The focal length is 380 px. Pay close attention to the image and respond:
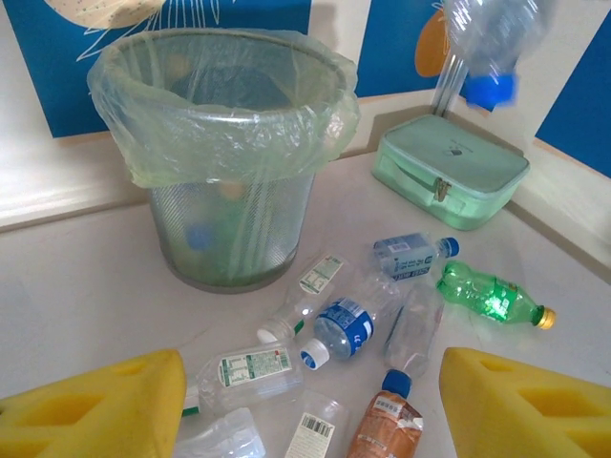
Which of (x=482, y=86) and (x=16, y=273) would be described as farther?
(x=16, y=273)

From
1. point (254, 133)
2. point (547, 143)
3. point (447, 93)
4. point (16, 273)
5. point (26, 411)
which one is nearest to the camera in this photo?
point (26, 411)

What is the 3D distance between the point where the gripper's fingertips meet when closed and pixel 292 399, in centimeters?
33.7

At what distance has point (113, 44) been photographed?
0.407 meters

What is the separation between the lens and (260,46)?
51.7 cm

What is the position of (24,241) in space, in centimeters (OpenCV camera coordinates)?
(-42.3, 2.0, 55.8)

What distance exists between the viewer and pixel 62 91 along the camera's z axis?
1.679ft

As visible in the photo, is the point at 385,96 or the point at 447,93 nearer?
the point at 385,96

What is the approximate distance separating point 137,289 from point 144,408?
0.492m

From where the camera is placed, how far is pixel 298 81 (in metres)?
0.512

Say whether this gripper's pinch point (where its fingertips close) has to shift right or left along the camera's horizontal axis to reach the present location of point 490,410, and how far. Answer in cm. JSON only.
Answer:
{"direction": "right", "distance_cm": 3.3}

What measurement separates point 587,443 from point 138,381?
3.07 inches

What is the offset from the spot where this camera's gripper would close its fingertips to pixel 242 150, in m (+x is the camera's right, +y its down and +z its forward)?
(-0.061, -0.108, 0.258)

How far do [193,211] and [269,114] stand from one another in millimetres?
152

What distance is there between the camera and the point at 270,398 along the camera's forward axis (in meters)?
0.391

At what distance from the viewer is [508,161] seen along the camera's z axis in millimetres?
748

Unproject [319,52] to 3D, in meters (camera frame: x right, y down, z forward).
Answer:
(0.017, -0.225, 0.477)

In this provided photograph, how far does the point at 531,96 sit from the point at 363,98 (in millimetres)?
337

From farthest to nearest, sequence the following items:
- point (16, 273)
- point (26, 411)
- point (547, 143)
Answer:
point (547, 143) > point (16, 273) > point (26, 411)

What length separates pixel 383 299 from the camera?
493 millimetres

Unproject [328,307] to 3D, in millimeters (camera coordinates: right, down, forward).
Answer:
(29, 100, 473)

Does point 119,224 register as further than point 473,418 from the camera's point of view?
Yes

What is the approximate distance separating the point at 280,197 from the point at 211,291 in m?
0.185

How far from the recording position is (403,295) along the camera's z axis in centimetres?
56.1

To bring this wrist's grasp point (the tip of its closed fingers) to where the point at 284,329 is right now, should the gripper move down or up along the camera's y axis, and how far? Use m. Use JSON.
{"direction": "down", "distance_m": 0.087}

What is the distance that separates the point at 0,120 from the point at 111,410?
599 mm

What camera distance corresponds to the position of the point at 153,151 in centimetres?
35.8
